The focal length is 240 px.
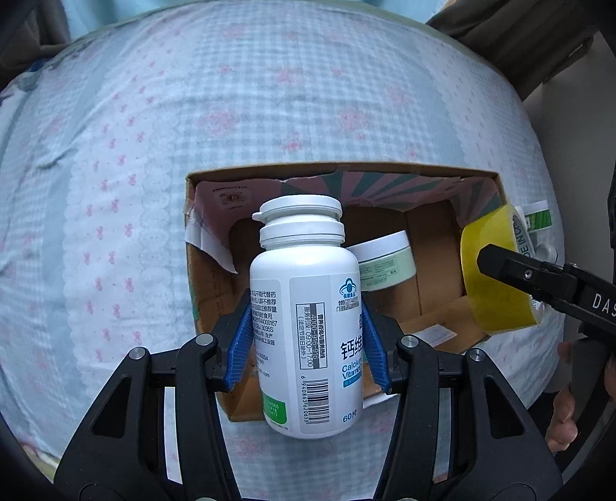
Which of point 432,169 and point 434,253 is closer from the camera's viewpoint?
point 432,169

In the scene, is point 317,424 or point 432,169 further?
point 432,169

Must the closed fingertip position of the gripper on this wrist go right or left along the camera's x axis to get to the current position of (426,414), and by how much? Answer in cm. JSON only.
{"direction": "right", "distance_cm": 3.1}

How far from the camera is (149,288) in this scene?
202 millimetres

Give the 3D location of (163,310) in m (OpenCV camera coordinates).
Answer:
(-0.149, 0.076, 0.202)

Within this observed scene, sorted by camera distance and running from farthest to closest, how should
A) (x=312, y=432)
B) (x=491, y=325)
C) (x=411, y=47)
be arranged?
1. (x=411, y=47)
2. (x=491, y=325)
3. (x=312, y=432)

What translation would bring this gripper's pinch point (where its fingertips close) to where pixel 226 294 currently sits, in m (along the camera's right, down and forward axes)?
(-0.068, 0.014, 0.056)

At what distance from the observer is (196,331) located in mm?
125

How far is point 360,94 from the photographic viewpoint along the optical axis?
0.285 m

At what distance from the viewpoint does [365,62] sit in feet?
0.985

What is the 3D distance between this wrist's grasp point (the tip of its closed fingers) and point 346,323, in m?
0.049

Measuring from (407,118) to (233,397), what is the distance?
38.3cm

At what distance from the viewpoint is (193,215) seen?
136 mm

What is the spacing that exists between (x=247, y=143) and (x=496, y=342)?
1.570 feet

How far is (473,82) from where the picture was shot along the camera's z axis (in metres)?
0.361

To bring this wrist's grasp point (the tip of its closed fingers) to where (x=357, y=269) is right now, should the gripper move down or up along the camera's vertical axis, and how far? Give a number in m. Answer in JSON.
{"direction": "up", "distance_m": 0.021}

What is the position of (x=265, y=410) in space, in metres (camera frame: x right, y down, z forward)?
(-0.019, 0.077, 0.083)

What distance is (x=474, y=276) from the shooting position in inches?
4.54

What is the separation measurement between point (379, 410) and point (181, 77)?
20.23 inches

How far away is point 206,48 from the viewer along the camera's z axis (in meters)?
0.256

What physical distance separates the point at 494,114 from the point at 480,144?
154mm

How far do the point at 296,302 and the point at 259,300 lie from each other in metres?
0.016

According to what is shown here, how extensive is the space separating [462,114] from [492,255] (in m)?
0.374

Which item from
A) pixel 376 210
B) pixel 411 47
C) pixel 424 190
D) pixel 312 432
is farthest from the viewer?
pixel 411 47

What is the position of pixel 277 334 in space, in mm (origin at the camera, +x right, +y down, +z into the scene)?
(-11, 36, 82)

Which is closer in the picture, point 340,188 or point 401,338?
point 401,338

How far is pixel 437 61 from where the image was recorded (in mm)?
344
